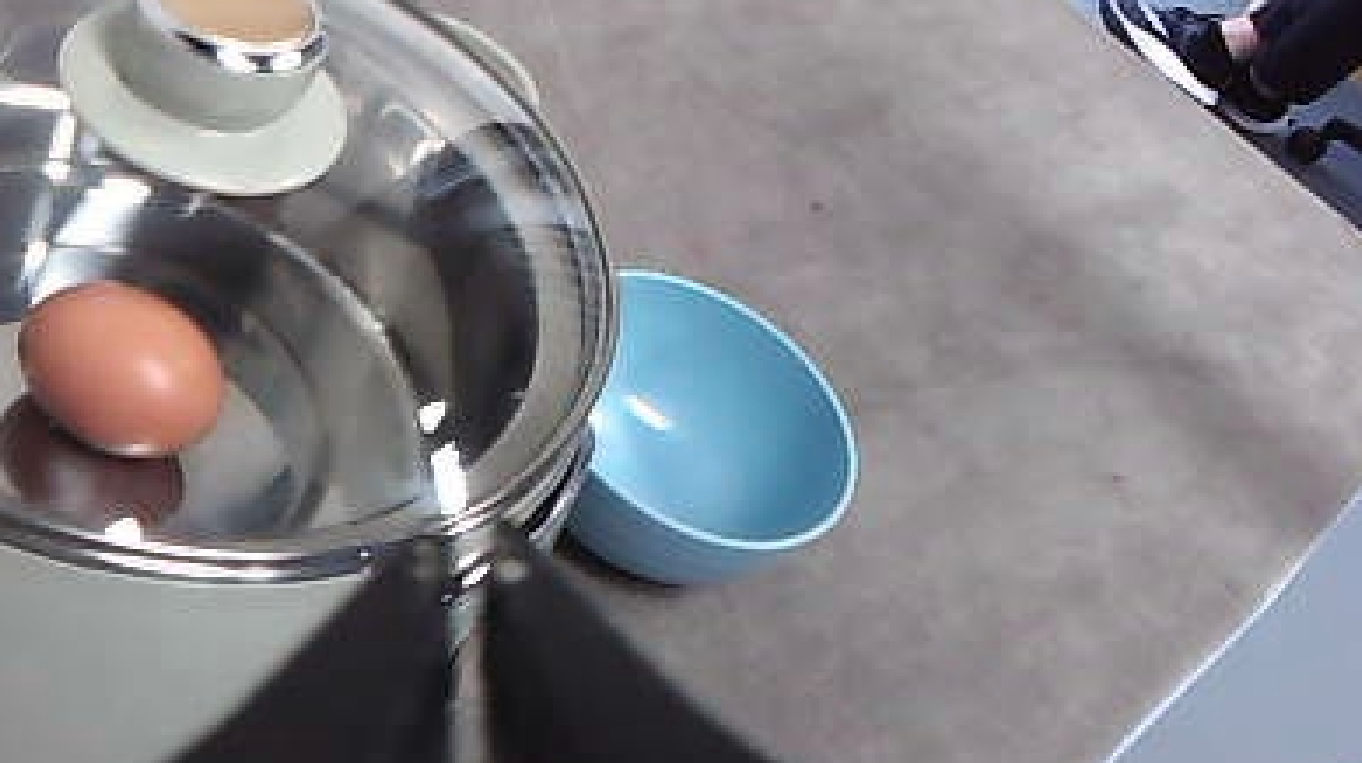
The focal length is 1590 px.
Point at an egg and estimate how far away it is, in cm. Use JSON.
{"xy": [117, 362], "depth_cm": 41.3}
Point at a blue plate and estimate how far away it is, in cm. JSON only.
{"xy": [726, 467], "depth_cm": 55.8}
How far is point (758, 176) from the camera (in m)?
0.746
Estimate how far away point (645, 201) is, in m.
0.701
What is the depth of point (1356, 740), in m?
1.666
